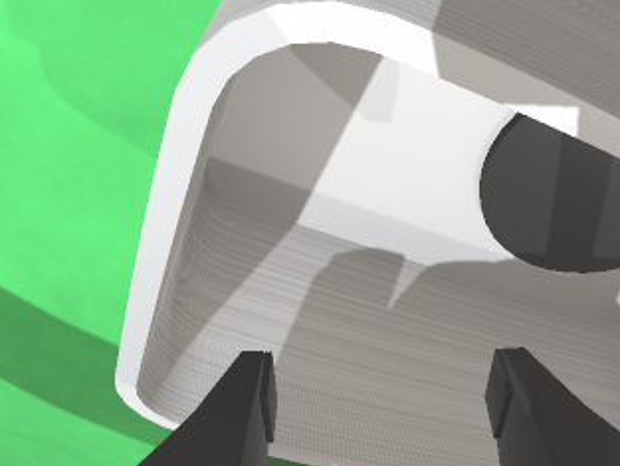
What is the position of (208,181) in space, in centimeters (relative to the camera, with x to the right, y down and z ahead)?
(-3.4, -1.7, 20.2)

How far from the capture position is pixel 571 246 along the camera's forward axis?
20.3 centimetres

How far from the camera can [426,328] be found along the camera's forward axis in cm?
20.5

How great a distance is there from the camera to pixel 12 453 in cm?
47.9

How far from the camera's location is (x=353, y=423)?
0.567 ft

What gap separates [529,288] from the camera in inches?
8.98

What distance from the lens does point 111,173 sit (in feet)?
0.698

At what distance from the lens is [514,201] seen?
19.0 centimetres

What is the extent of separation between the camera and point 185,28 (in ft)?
0.547

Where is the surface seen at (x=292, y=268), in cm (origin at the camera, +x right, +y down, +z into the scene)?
(-0.6, 1.2, 20.2)

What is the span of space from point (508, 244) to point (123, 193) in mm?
139

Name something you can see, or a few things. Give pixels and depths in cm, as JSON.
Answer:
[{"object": "bin", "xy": [407, 248], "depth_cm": 21.8}, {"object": "coaster", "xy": [577, 203], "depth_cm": 18.8}]
